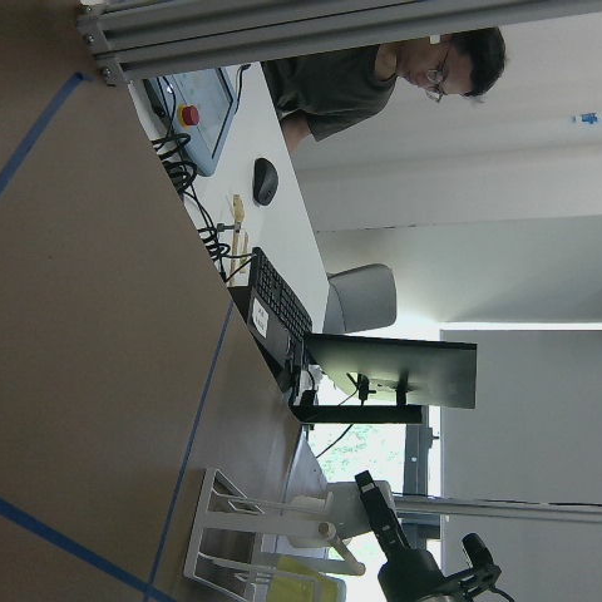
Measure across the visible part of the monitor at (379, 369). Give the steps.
Actual span: about 31.6 cm
Edge pixels: (319, 366), (476, 376)
Span in the image = sqrt((476 - 319)^2 + (376 - 366)^2) = 157 px
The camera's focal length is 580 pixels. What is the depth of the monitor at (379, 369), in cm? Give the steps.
Distance from the camera = focal length * actual span / span in the image = 580 * 31.6 / 157 = 116.7 cm
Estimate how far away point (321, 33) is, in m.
0.491
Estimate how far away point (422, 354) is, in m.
1.065
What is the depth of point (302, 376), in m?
1.541
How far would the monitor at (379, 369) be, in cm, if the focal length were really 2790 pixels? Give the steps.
Distance from the camera = focal length * actual span / span in the image = 2790 * 31.6 / 157 = 561.6 cm
